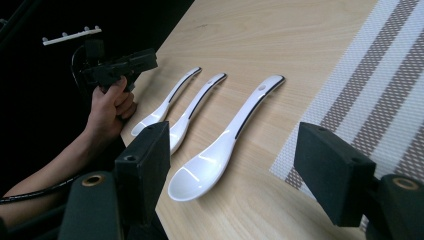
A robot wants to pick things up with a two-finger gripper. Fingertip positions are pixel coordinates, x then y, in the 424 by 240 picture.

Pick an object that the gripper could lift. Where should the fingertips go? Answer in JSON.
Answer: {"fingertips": [[207, 139], [252, 155]]}

